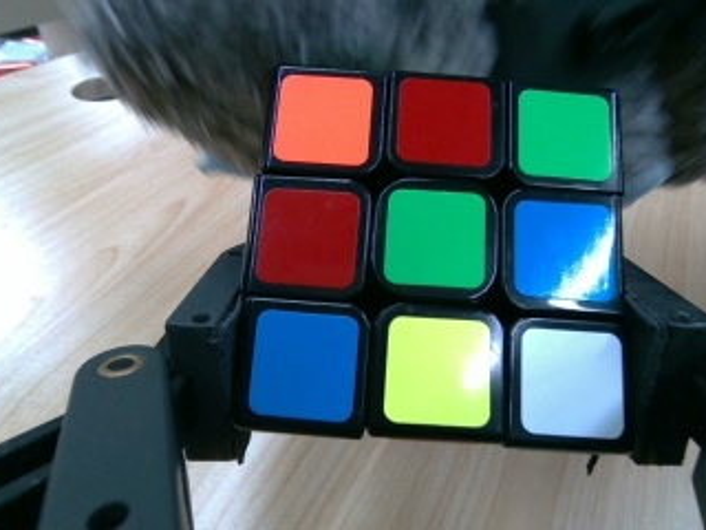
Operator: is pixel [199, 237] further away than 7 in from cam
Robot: yes
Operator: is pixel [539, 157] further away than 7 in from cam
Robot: no
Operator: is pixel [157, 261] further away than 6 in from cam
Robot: yes
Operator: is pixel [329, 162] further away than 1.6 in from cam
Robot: yes
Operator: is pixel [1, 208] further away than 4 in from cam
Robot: yes
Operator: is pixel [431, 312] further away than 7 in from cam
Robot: no
